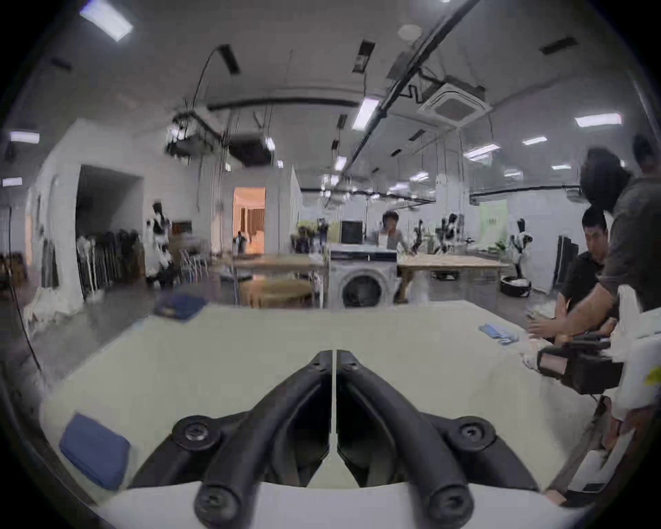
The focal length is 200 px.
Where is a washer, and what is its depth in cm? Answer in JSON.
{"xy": [363, 270], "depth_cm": 158.7}
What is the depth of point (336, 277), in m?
1.577
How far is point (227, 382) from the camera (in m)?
0.458
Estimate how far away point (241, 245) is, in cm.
345.6
